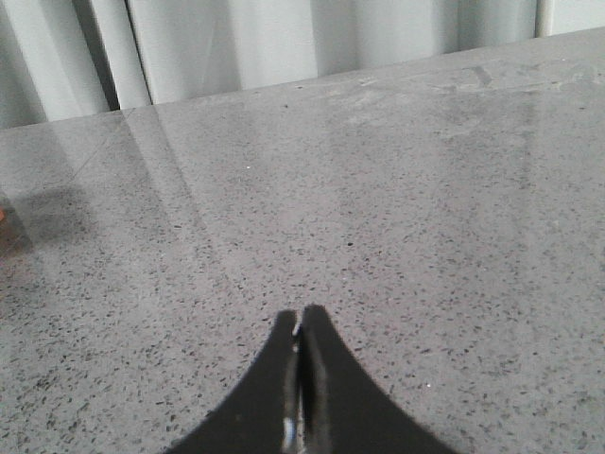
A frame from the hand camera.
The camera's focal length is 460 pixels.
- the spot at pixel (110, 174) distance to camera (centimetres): 43.6
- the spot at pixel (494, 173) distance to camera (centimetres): 32.1
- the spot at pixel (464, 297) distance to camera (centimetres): 22.0
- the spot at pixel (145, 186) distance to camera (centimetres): 39.6
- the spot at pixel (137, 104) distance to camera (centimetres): 63.9
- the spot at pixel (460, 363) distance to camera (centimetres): 18.7
